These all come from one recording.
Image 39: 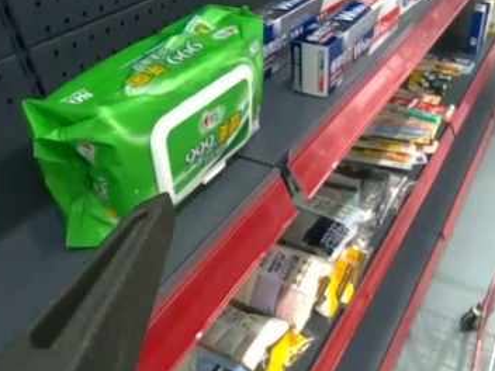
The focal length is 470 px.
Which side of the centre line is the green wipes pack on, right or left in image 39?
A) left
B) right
A)
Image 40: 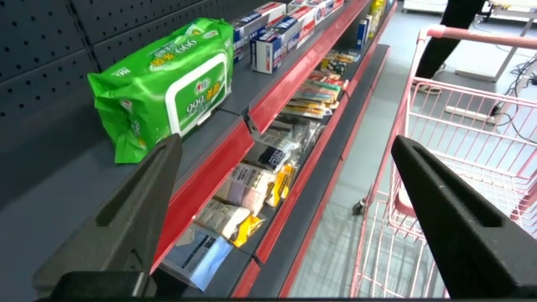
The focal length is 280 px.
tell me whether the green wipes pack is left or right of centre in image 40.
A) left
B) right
A)
